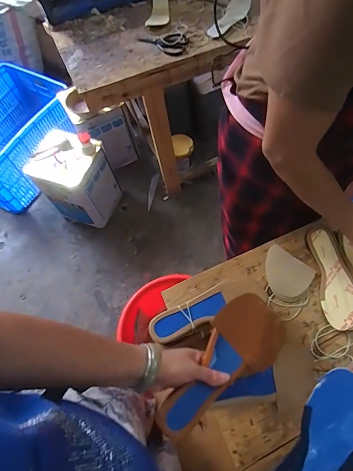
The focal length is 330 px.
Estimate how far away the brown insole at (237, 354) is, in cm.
53.6
